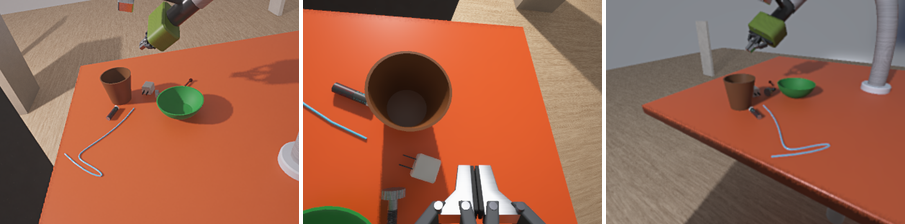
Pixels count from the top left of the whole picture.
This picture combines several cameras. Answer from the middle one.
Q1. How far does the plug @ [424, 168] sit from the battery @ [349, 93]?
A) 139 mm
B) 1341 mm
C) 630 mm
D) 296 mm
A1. A

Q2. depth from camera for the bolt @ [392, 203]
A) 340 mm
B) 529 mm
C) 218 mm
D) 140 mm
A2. C

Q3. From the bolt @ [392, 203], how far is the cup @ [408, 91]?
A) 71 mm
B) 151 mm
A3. B

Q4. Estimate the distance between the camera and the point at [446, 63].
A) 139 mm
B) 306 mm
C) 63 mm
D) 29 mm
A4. B

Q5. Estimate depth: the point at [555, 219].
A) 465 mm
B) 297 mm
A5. B

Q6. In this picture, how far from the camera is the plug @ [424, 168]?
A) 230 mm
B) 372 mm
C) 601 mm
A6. A

